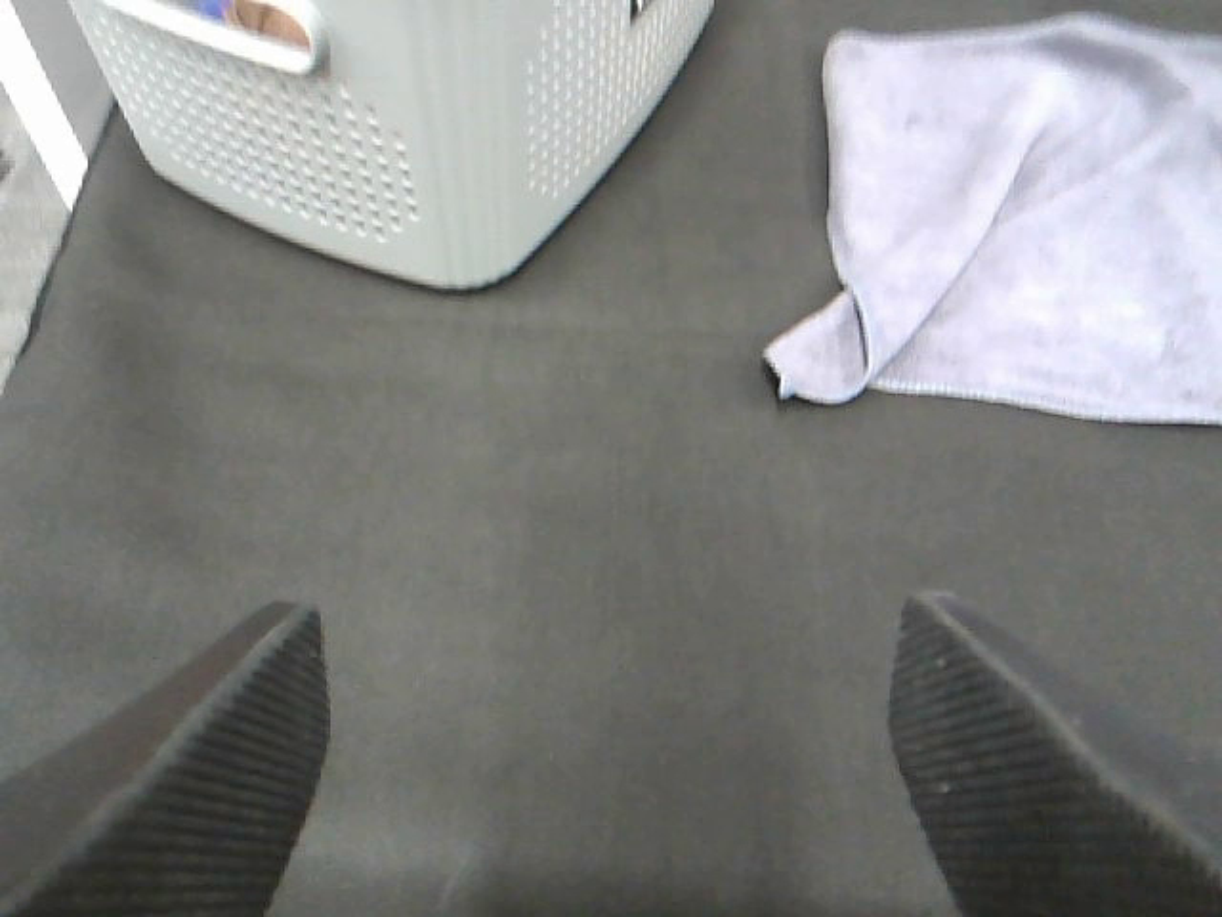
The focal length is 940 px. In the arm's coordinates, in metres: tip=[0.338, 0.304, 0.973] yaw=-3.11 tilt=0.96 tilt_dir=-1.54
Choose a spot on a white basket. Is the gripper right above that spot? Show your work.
White basket: at (417, 148)
Spot straight below the gripper: (583, 914)
Gap right in the picture ≈ -0.078 m
Gap up in the picture ≈ 0.279 m
Picture right, in the arm's axes = (cos(yaw), sin(yaw)) = (cos(-3.11), sin(-3.11)) = (-1.000, -0.032)
Picture up, in the arm's axes = (-sin(yaw), cos(yaw)) = (0.032, -1.000)
Move = gap right × picture right + gap up × picture up = -0.078 × (-1.000, -0.032) + 0.279 × (0.032, -1.000) = (0.087, -0.277) m
Goal = tip + move = (0.338, 0.304) + (0.087, -0.277) = (0.425, 0.027) m
Length of the move = √(0.087² + (-0.277)²) = 0.290 m
Lined up (within 0.02 m)? 0.290 ≥ 0.02, so no
